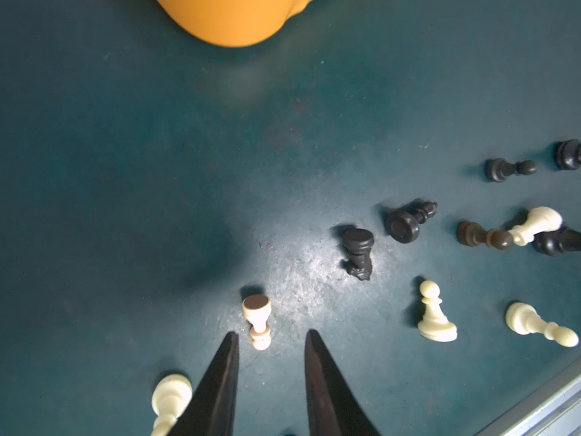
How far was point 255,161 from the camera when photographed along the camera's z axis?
13.7 centimetres

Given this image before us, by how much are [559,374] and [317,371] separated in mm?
262

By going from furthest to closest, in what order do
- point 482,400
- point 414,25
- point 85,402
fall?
point 482,400 > point 414,25 > point 85,402

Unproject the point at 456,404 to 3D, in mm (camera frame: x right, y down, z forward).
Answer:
(121, 128, 192)

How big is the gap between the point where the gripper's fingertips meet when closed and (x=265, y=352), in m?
0.060

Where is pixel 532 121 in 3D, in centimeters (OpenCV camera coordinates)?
(17.1, -6.5, 18.7)

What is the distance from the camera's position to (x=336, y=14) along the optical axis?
0.466ft

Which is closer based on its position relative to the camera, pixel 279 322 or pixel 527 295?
pixel 279 322

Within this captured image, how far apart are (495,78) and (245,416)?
26.3 cm

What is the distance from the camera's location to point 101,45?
0.112 m

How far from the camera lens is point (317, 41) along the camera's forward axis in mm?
140

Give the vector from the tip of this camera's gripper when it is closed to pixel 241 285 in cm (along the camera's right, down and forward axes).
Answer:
(-2.1, -1.2, 4.5)

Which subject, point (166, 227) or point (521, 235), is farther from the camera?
point (521, 235)

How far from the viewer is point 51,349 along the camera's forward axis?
0.118m

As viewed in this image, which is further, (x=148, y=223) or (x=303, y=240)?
(x=303, y=240)

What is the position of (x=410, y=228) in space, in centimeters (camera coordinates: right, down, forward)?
(6.8, 0.6, 14.7)

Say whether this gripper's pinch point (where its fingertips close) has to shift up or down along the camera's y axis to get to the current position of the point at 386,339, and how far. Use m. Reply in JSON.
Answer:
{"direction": "down", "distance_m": 0.028}

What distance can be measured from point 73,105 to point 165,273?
0.091 m

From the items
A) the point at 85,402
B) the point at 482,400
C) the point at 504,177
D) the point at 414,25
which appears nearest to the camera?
the point at 85,402

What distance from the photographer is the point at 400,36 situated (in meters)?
0.154

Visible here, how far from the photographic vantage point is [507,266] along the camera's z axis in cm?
19.3

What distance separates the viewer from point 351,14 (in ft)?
0.473

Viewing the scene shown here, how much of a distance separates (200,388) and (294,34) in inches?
6.30

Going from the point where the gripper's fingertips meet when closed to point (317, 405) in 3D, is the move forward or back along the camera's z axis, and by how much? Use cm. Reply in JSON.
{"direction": "back", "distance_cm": 2.0}

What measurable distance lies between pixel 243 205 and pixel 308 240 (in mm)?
44

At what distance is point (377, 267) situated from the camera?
16.4cm

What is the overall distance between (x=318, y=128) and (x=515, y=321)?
0.193 metres
